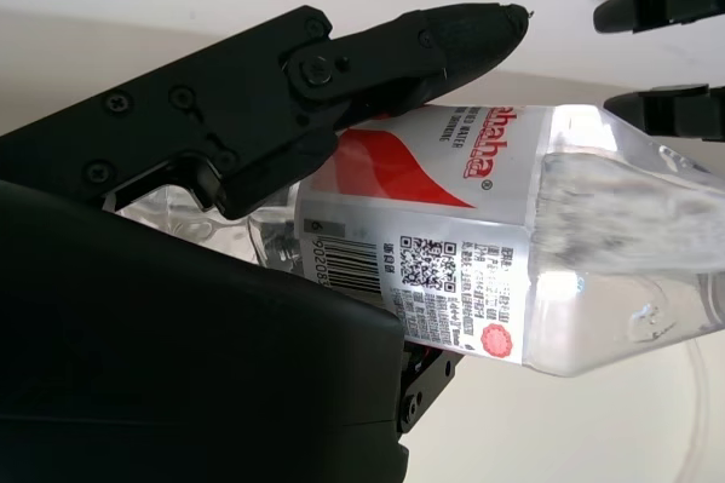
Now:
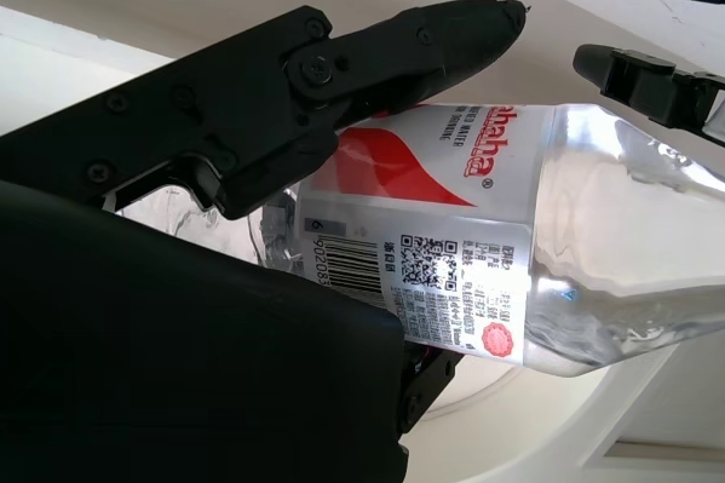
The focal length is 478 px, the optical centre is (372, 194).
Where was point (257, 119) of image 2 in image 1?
moved
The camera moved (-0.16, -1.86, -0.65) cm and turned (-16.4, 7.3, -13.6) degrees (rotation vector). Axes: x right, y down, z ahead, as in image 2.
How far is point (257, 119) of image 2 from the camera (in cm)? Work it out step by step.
Match in image 1: it moved, so can't triangulate
Depth ≈ 8.2 cm
